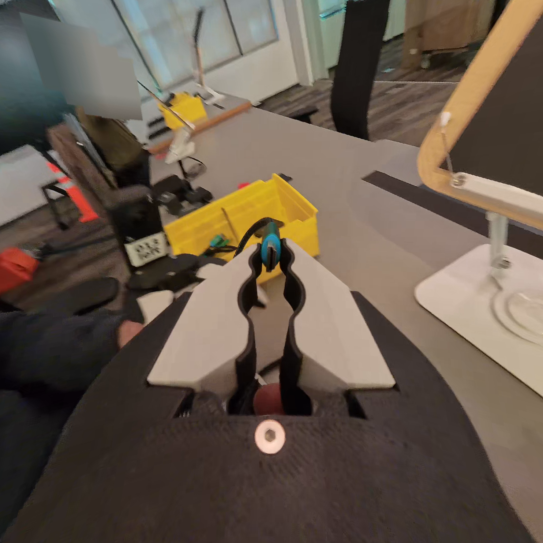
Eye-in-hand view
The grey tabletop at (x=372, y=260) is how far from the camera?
44.0 centimetres
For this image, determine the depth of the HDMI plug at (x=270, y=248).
12.5 centimetres
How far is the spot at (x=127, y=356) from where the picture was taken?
7.0 centimetres
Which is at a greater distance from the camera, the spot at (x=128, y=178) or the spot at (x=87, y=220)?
the spot at (x=87, y=220)
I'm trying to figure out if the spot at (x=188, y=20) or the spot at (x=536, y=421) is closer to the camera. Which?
the spot at (x=536, y=421)
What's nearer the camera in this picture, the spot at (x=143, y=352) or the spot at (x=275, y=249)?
the spot at (x=143, y=352)
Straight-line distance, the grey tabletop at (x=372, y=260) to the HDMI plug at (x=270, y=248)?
36.3 centimetres
